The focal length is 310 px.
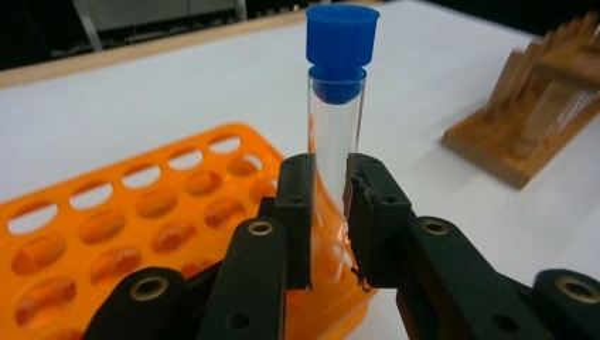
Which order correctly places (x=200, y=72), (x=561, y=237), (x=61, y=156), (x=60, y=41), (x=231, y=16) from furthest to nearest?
(x=231, y=16) > (x=60, y=41) > (x=200, y=72) > (x=61, y=156) > (x=561, y=237)

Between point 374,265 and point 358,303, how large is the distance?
3.7 cm

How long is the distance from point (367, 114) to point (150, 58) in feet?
0.844

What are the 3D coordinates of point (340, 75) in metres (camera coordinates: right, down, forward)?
(0.008, -0.020, 0.064)

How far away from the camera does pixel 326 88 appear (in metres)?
0.066

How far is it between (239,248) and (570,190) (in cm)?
26.3

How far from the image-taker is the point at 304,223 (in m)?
0.074

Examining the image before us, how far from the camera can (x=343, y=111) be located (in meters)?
0.068

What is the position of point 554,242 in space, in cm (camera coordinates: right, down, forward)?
(15.7, 4.5, 18.8)

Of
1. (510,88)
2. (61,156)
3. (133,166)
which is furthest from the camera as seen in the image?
(510,88)

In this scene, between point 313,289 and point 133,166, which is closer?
point 313,289

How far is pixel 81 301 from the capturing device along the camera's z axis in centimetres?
10.7

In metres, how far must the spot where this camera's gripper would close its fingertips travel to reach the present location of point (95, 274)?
0.093

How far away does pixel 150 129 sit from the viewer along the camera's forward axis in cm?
25.8

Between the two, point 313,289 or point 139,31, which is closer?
point 313,289

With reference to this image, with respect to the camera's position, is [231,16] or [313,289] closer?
[313,289]

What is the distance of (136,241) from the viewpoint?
0.407ft

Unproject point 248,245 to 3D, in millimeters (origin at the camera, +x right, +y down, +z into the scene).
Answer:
(-11, 15, 63)

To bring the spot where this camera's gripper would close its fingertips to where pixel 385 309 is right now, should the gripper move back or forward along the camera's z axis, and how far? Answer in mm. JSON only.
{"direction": "forward", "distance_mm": 42}

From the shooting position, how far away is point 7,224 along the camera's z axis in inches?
5.05

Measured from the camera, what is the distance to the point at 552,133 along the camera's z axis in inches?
9.73

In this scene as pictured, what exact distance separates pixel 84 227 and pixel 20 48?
167.9cm

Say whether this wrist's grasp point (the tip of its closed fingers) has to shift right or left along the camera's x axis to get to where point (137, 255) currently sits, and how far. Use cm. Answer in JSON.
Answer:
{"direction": "left", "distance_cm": 7.4}

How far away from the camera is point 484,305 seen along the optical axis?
47 mm

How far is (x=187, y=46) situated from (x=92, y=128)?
226mm

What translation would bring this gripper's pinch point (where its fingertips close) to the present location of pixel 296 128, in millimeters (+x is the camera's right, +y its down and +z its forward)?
(-13, -44, 152)

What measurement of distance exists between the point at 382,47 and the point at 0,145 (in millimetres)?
403
